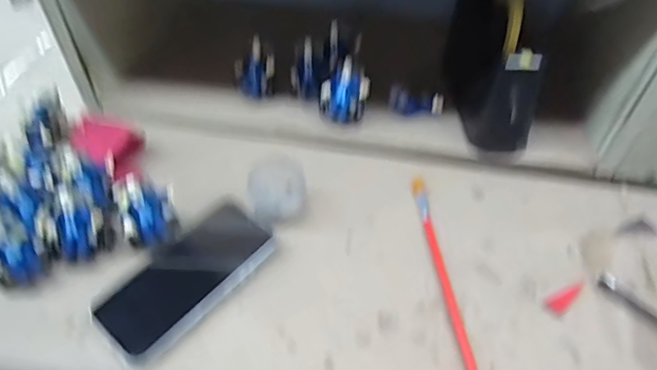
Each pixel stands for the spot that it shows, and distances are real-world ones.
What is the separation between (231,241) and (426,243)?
0.183 m

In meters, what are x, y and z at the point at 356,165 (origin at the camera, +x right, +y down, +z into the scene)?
(0.031, -0.021, 0.508)

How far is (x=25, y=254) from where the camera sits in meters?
0.397

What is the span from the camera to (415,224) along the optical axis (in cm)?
45.3

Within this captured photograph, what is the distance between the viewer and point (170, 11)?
764 mm

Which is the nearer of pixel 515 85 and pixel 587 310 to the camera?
pixel 587 310

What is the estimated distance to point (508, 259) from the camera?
426 mm

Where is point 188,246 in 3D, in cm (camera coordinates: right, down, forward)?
(-12.7, 5.6, 42.0)

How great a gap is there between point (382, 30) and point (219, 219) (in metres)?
0.470

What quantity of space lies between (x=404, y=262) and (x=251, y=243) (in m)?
0.142

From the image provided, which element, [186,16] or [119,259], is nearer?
[119,259]

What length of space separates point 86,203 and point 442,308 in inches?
12.81

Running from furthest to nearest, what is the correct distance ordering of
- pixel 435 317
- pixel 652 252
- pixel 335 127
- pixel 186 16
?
1. pixel 186 16
2. pixel 335 127
3. pixel 652 252
4. pixel 435 317

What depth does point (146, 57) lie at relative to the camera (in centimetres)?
77.7

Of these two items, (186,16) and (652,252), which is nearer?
(652,252)

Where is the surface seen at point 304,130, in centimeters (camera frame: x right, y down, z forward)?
(-2.8, -6.3, 53.1)

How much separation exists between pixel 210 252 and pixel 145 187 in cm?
8.5

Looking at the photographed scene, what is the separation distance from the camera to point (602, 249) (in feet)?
1.412

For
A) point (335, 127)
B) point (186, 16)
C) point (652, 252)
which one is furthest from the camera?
point (186, 16)

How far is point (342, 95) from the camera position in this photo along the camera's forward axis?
506mm

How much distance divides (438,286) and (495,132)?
18.7 cm

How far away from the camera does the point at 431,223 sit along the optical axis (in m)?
0.453

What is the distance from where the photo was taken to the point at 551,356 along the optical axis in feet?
1.220
